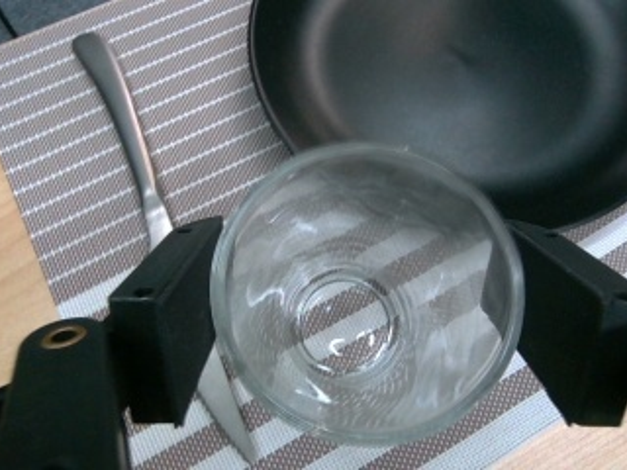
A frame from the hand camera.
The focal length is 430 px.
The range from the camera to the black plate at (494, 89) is 21 centimetres.
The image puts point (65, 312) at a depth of 19 centimetres.
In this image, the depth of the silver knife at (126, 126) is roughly 21 centimetres.
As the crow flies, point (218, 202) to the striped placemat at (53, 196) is 8 centimetres.
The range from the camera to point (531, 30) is 22 centimetres.
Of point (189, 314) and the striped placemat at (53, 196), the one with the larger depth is the striped placemat at (53, 196).
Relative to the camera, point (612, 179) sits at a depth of 18 centimetres.
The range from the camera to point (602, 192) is 18 centimetres.
